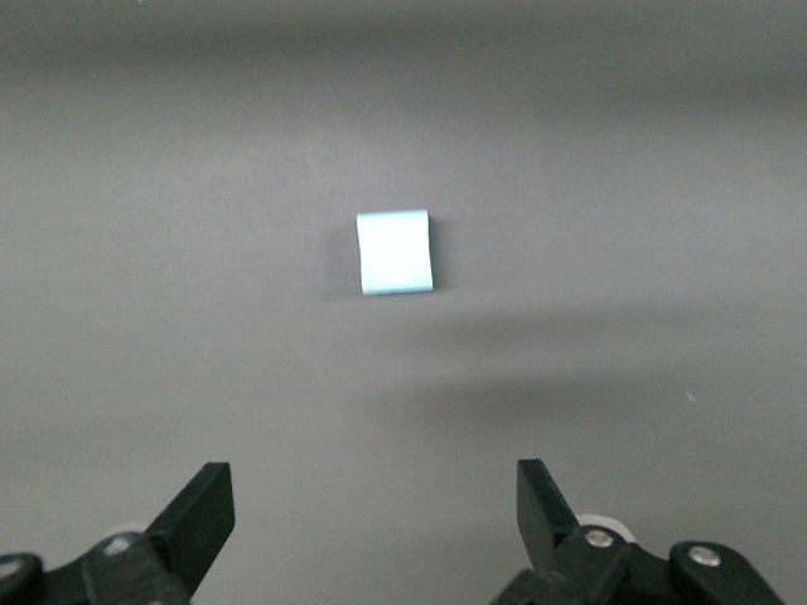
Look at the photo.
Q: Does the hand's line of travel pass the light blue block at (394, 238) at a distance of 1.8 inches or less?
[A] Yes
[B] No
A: B
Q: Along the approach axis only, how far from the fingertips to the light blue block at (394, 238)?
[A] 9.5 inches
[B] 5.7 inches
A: A
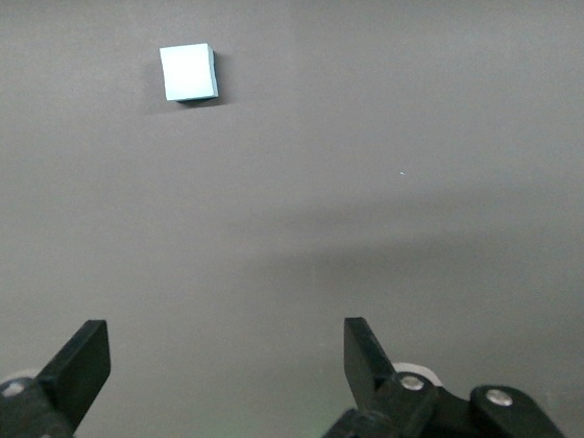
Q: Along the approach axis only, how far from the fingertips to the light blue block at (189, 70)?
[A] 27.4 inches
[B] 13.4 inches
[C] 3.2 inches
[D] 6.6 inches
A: B
